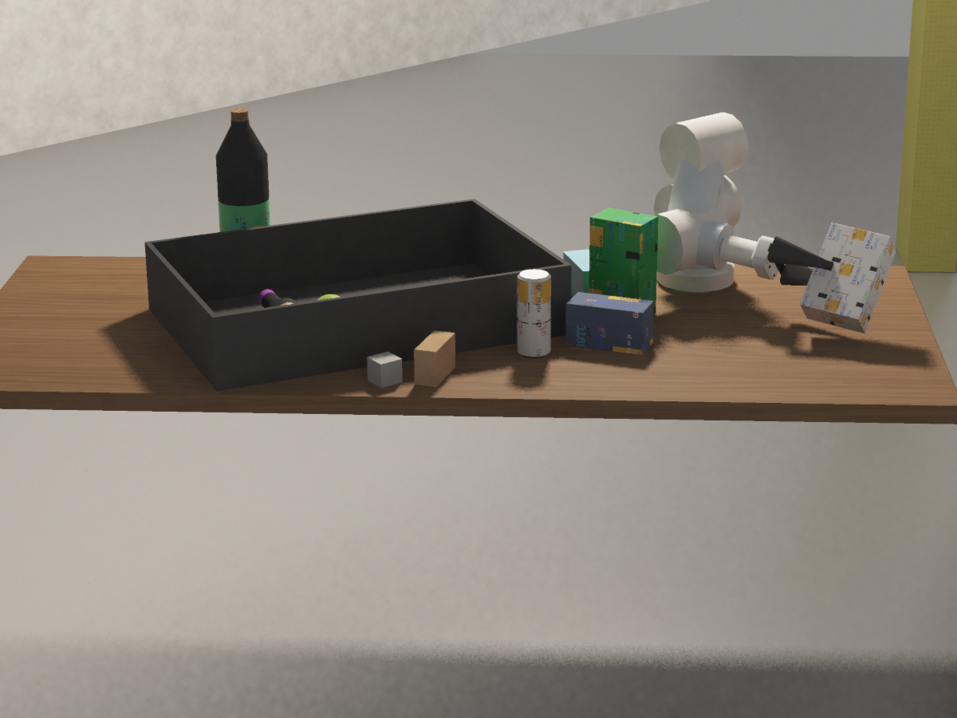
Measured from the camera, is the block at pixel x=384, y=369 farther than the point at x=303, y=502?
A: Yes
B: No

B

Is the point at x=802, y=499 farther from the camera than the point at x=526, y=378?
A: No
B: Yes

B

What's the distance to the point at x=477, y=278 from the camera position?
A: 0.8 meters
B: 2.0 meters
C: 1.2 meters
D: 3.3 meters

D

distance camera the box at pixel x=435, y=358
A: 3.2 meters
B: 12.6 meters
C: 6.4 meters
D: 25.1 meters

A

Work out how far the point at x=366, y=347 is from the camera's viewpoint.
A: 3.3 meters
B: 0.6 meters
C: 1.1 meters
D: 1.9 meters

A

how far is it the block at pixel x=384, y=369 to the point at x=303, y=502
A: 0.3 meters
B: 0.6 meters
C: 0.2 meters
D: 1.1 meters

D

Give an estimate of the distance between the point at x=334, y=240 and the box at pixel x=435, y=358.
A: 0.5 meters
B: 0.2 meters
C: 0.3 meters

A

